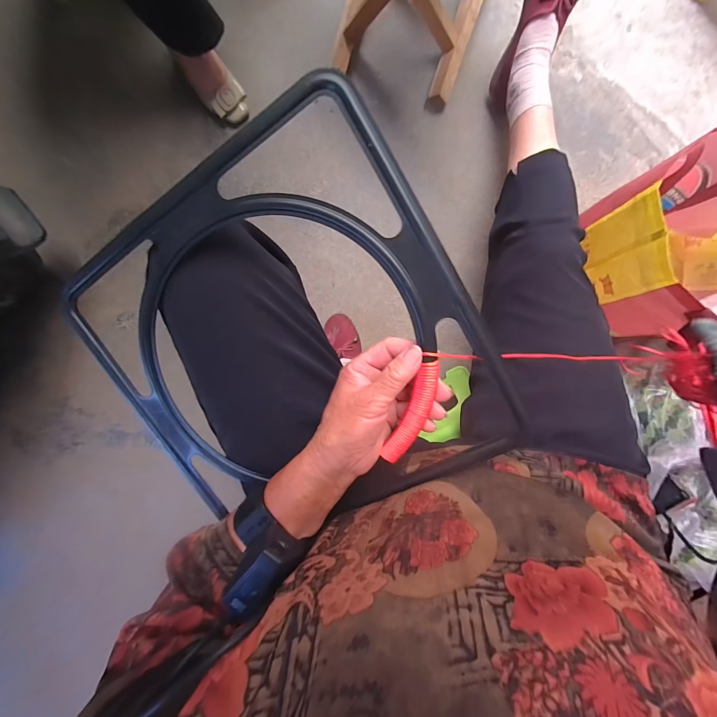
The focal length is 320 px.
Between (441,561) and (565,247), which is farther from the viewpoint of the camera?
(565,247)

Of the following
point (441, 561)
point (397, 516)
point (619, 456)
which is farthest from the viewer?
point (619, 456)

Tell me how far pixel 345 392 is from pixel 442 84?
2.342 feet

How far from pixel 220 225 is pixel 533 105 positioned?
59.4 cm

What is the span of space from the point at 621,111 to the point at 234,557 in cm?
97.4

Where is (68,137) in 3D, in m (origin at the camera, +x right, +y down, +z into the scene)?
(-0.733, -0.558, 0.802)

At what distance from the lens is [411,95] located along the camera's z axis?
701 mm

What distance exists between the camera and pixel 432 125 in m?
0.69

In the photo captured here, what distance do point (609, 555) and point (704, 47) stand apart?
97.2 centimetres

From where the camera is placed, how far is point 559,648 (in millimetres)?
156

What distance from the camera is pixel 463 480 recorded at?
27.4 centimetres

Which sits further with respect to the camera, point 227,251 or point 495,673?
point 227,251

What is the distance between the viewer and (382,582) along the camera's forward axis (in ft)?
0.67

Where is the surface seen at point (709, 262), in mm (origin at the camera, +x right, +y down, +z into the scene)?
(587, -160, 530)

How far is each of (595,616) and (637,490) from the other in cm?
20.9

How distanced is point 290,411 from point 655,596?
0.29m

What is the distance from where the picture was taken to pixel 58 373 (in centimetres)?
91.7

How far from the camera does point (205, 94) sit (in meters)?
0.70

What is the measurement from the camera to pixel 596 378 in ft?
1.11

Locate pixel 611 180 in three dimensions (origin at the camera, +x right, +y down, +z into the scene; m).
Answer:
(0.517, -0.363, 0.647)

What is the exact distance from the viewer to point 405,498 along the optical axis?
0.28m

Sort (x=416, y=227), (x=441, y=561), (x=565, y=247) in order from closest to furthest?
(x=441, y=561) → (x=416, y=227) → (x=565, y=247)

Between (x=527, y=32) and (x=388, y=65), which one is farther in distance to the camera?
(x=388, y=65)
